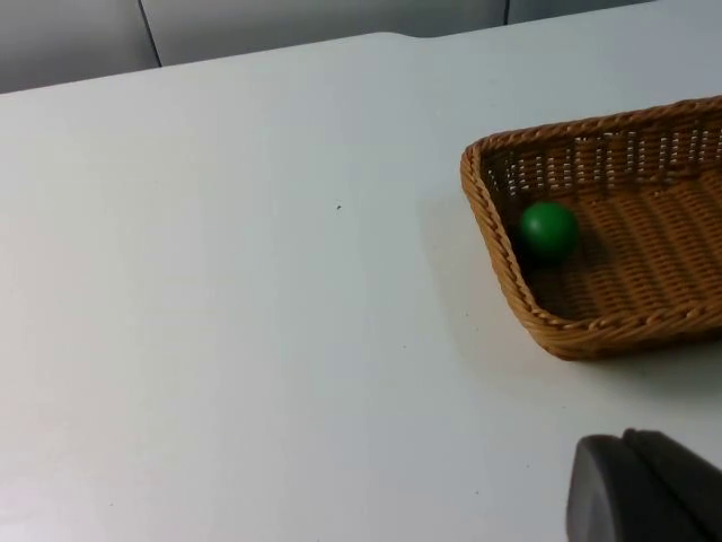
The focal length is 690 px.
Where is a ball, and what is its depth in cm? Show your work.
Pixel: (548, 233)
Edge pixels: (526, 208), (569, 251)
Span in the image = sqrt((569 - 526)**2 + (251 - 208)**2) = 61 px
Actual span ~ 4.3 cm
Distance = focal length * actual span / span in the image = 690 * 4.3 / 61 = 48.6 cm
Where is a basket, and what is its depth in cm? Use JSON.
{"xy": [484, 213], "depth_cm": 47.5}
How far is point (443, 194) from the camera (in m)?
0.585
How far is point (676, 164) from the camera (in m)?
0.548
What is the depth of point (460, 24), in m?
0.813
